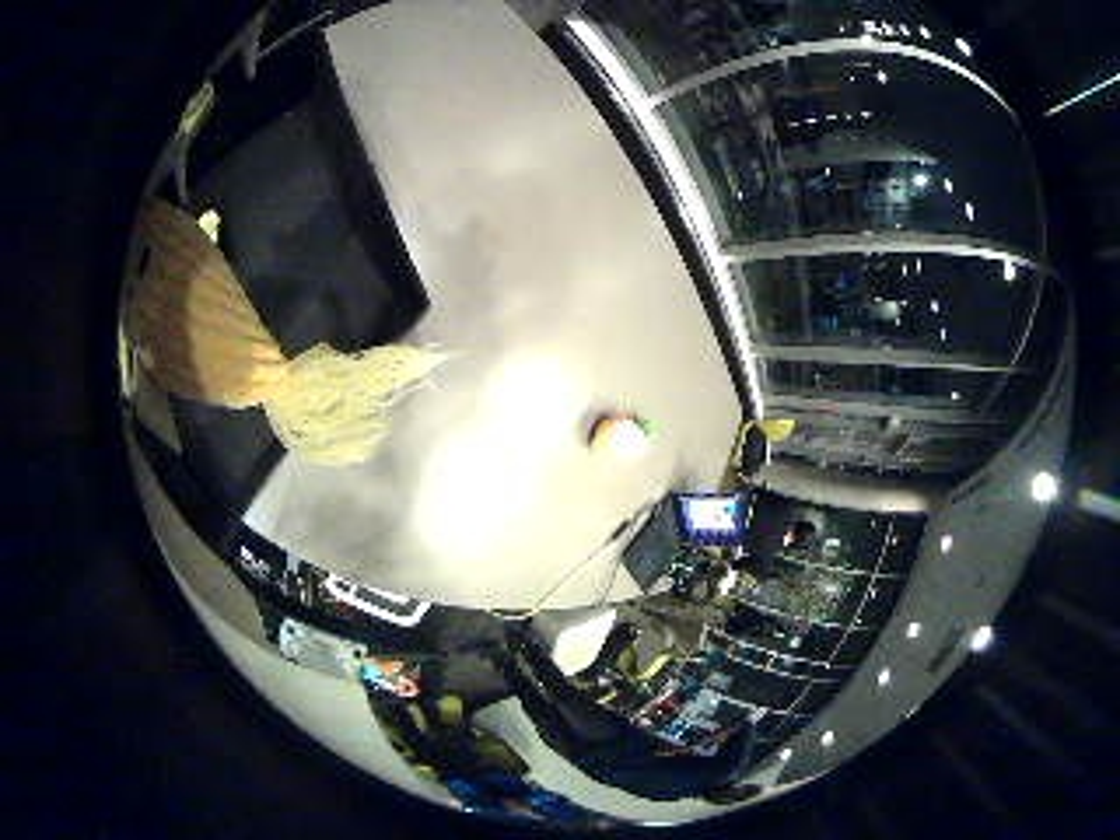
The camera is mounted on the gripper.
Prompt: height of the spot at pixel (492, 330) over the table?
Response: It's 0.000 m up.

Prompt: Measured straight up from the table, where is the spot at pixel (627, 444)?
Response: Its height is 0.078 m.

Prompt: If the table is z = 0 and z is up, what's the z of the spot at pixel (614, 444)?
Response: Its height is 0.064 m.

